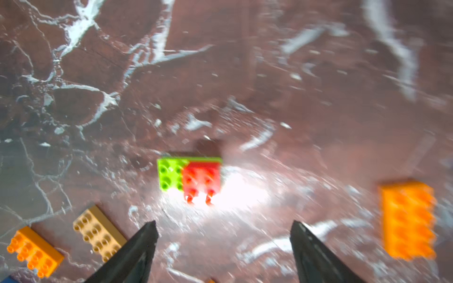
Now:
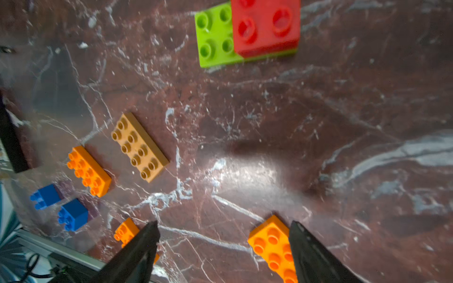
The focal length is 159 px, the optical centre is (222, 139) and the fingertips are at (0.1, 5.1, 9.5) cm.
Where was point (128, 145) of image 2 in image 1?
[91, 234]
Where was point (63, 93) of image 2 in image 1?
[9, 177]
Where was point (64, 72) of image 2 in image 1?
[13, 159]
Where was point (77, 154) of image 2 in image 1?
[21, 237]
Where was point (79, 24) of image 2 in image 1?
[42, 128]
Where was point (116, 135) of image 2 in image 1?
[78, 227]
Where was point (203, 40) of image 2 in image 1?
[162, 176]
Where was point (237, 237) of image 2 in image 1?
out of view
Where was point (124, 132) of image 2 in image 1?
[87, 225]
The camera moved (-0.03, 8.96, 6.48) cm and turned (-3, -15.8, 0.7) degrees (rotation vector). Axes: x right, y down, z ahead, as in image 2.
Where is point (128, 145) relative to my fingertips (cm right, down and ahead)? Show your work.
In image 1: (91, 234)
Lens distortion: small, but non-square pixels can throw off triangulation
Depth by eye ≈ 16.4 cm
Right of the camera = (x − centre x) × depth / focal length = (128 − 222) × 16.4 / 159 = -9.7 cm
Down from the camera = (y − centre y) × depth / focal length = (145 − 139) × 16.4 / 159 = 0.6 cm
From the fingertips = (right, down, depth) − fingertips = (-9.7, 0.6, 16.4) − (0.1, 5.1, 9.5) = (-9.8, -4.5, 6.9) cm
Between the fingers? no
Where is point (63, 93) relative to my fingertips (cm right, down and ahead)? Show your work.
In image 1: (9, 177)
Lens distortion: small, but non-square pixels can throw off triangulation
Depth by eye ≈ 20.3 cm
Right of the camera ≈ -20.3 cm
Down from the camera ≈ -5.4 cm
From the fingertips = (right, down, depth) − fingertips = (-20.3, -5.4, 20.3) − (0.1, 5.1, 9.5) = (-20.4, -10.5, 10.8) cm
Between the fingers? no
